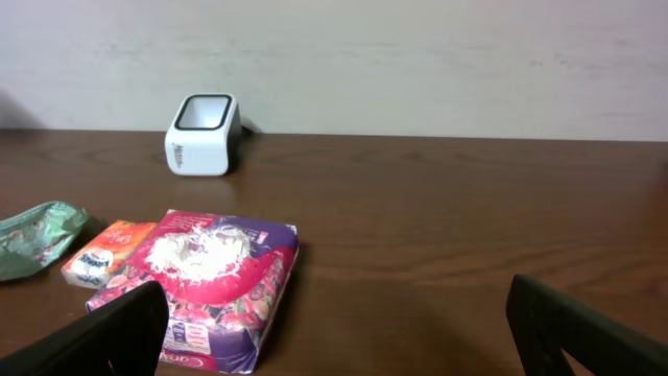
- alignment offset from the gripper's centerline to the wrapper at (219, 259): 0.085 m left, then 0.084 m down
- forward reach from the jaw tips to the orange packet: 0.164 m
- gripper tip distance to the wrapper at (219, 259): 0.181 m
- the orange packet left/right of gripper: left
